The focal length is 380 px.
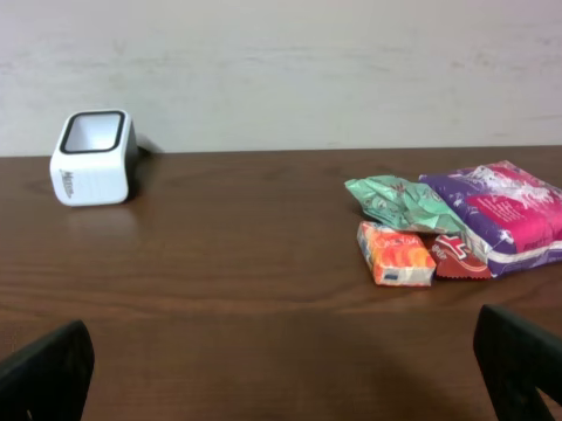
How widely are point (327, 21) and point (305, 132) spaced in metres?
0.161

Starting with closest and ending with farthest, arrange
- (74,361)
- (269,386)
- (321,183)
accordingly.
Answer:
(74,361)
(269,386)
(321,183)

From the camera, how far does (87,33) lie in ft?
1.683

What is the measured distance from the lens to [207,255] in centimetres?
38.7

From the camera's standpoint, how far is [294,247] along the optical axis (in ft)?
1.307

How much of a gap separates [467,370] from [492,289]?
3.94 inches

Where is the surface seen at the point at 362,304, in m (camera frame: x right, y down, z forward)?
(0.070, 0.081, 0.330)

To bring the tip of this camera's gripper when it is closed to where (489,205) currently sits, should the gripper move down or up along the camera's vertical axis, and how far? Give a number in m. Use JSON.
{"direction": "up", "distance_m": 0.039}

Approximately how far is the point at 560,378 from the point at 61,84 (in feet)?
2.106

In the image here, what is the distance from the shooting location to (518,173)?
1.379 feet

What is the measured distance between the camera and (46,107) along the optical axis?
562 mm

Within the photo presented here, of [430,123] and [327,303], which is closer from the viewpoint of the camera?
[327,303]

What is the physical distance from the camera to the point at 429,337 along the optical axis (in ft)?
0.984

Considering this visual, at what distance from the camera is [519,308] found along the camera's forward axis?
1.071 feet

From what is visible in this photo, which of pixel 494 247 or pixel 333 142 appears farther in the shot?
pixel 333 142

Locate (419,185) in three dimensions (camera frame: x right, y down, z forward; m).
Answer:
(0.132, -0.024, 0.365)

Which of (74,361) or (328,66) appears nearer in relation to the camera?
(74,361)

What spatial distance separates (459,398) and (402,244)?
0.135 m

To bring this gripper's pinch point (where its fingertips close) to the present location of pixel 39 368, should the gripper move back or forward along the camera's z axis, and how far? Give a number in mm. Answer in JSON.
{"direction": "back", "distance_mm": 21}

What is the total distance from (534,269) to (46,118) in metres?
0.668

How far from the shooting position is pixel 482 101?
0.585 meters

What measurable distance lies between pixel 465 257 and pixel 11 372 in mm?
352

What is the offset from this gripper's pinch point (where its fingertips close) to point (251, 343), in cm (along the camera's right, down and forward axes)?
(-2.1, 6.9, 20.0)

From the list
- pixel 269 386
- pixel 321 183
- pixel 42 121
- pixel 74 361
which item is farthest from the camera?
pixel 42 121

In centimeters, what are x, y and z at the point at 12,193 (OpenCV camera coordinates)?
(-36.0, -2.3, 49.8)

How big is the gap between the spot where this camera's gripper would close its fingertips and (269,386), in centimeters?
19.1

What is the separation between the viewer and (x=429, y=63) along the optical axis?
0.552 meters
